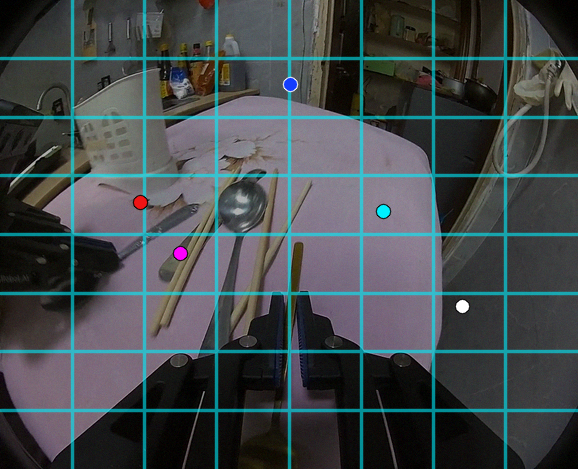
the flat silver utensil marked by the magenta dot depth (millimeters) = 154
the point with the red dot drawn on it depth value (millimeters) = 190
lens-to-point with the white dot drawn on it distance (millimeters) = 669
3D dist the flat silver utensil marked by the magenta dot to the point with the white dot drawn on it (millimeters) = 989
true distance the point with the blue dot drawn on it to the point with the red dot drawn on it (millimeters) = 751
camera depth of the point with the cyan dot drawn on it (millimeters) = 191
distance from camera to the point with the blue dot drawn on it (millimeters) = 682
